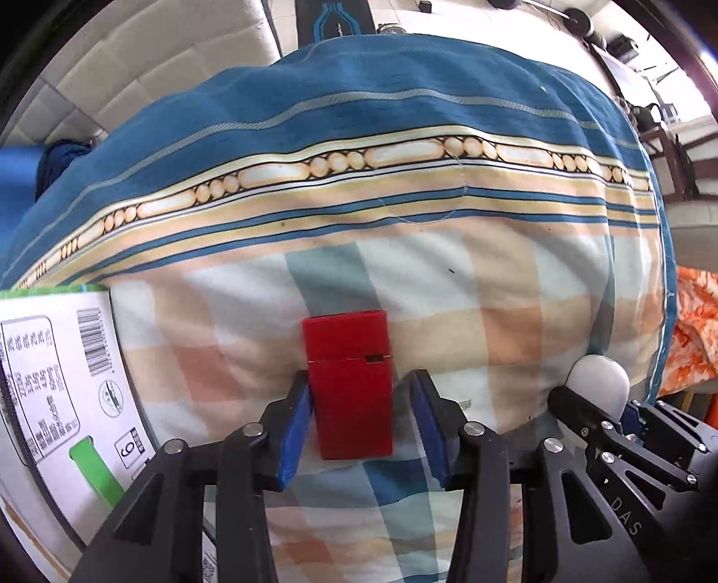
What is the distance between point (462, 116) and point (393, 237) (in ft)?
0.192

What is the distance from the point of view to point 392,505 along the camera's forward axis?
0.121 meters

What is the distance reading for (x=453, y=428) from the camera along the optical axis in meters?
0.076

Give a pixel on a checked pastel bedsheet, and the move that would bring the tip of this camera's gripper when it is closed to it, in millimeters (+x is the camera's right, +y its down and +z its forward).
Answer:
(494, 305), offset (58, -34, -23)

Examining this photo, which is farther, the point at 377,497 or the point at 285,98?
the point at 377,497

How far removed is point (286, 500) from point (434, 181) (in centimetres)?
16.8

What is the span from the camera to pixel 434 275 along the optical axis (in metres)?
0.104

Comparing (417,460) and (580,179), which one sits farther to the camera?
(417,460)

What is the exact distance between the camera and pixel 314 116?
0.087m

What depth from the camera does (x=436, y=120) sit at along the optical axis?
8.5 centimetres

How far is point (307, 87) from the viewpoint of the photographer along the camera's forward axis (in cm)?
8.4

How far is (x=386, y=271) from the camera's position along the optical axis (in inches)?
4.07

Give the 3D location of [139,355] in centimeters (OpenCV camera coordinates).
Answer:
(-11.1, 2.6, 10.5)

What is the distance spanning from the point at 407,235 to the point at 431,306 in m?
0.029

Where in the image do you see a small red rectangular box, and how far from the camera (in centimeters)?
[348,381], 10.4 centimeters

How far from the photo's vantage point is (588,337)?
0.110 meters

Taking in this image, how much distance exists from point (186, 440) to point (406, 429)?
11.4 cm

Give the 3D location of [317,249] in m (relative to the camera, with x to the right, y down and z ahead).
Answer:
(-0.016, -0.021, 0.102)
